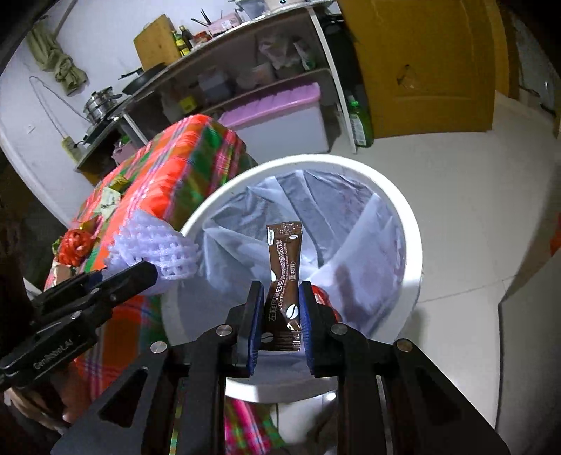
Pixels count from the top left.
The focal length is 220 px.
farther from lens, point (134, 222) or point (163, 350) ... point (134, 222)
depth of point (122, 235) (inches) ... 5.2
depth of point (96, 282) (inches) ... 4.7
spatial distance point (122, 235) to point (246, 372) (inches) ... 5.4
